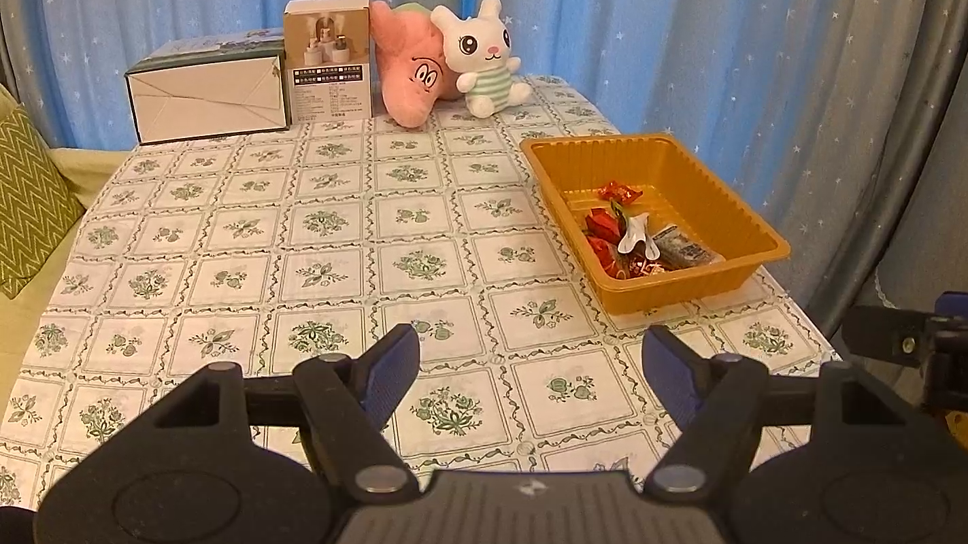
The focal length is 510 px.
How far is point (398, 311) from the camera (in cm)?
43.8
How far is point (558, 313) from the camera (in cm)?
45.5
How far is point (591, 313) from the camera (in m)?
0.459
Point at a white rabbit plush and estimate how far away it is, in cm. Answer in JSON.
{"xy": [477, 42], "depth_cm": 73.7}
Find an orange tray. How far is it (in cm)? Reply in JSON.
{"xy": [681, 193], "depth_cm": 61.1}
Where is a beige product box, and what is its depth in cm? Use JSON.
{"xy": [326, 33], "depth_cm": 67.5}
